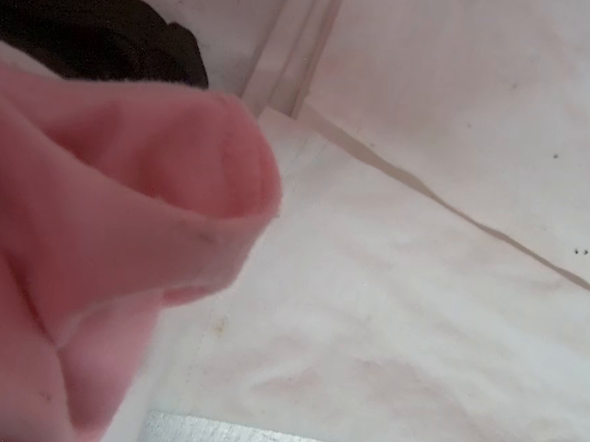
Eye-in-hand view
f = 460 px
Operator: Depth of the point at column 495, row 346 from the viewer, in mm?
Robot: 198 mm.
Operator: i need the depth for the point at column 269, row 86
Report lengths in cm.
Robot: 16.8 cm.
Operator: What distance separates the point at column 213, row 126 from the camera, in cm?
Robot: 9.8 cm.
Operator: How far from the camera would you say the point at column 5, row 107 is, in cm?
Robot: 8.2 cm.
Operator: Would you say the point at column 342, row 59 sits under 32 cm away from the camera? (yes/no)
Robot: Yes.
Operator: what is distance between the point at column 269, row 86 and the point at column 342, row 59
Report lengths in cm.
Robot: 2.8 cm.
